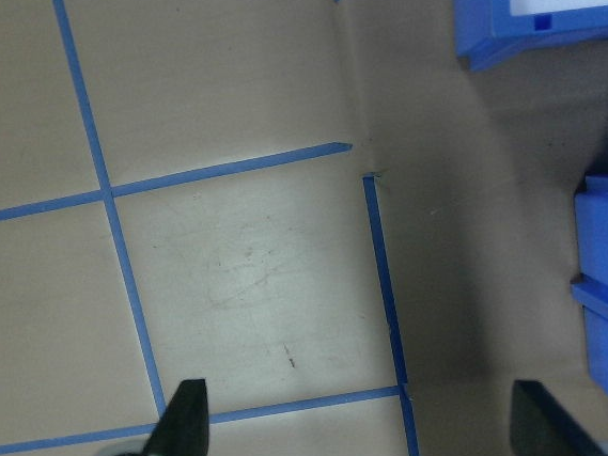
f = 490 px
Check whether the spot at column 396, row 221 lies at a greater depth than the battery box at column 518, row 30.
yes

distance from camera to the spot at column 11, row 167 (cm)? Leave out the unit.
46.4

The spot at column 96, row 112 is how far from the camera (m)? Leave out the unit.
0.451

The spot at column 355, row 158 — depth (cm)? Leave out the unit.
44.1

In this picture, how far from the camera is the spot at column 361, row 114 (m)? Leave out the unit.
0.435

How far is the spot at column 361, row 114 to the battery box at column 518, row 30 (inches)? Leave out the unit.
6.4

